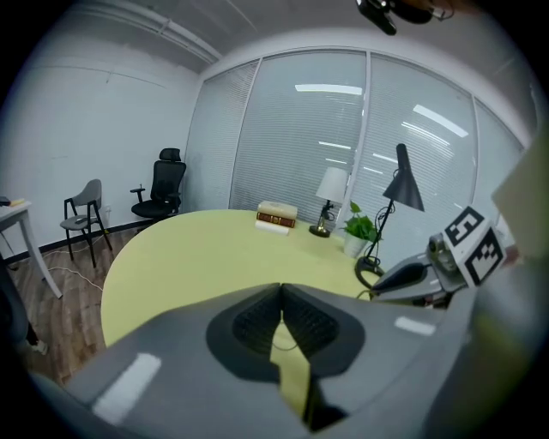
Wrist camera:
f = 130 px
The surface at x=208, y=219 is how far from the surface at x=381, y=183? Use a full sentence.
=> The estimated distance from the surface at x=208, y=219 to the surface at x=381, y=183 is 1097 mm.
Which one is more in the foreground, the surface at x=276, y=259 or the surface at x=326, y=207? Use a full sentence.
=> Comparing the surface at x=276, y=259 and the surface at x=326, y=207, the smaller distance from the camera belongs to the surface at x=276, y=259.
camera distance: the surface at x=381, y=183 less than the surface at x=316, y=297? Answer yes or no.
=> No.
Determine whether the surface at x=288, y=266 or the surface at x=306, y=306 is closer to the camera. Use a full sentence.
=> From the camera's viewpoint, the closer of the surface at x=288, y=266 and the surface at x=306, y=306 is the surface at x=306, y=306.
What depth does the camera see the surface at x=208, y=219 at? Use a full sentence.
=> From where the picture was taken, the surface at x=208, y=219 is about 584 mm away.
